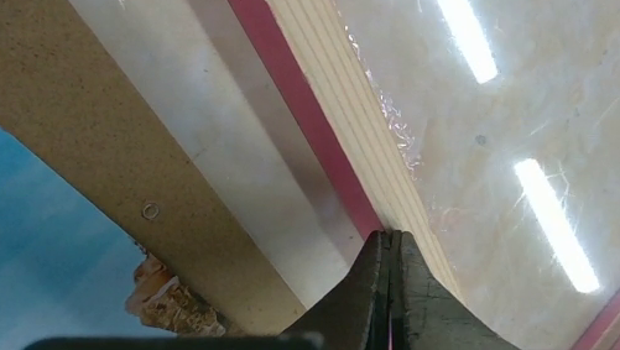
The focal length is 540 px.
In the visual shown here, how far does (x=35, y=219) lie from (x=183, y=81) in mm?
41

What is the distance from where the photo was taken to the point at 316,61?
0.422 ft

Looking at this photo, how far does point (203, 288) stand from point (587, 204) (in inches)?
7.14

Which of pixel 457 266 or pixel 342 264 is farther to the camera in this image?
pixel 457 266

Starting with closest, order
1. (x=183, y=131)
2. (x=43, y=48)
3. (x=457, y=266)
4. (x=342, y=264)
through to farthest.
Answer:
(x=43, y=48)
(x=183, y=131)
(x=342, y=264)
(x=457, y=266)

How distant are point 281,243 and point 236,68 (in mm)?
49

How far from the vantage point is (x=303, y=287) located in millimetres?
160

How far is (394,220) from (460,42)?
62mm

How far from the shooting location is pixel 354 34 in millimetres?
145

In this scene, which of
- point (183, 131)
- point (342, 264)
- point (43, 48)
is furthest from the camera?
point (342, 264)

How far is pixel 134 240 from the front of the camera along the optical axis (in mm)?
127

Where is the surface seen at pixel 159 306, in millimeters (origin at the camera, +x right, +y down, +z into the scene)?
(-35, 31, 134)

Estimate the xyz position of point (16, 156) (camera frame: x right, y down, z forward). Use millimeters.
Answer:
(-55, -4, 111)

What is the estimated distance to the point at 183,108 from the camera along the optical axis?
127mm

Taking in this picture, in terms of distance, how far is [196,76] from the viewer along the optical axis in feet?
0.417

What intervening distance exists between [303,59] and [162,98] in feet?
0.107

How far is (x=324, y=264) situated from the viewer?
0.162 metres

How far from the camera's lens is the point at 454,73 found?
6.60 inches

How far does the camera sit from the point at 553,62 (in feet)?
0.630

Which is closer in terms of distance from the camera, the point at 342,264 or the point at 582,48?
the point at 342,264

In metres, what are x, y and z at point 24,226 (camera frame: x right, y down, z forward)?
(-0.056, 0.010, 0.115)

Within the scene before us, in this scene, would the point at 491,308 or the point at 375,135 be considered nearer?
the point at 375,135

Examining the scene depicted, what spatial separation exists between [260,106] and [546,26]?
0.376ft
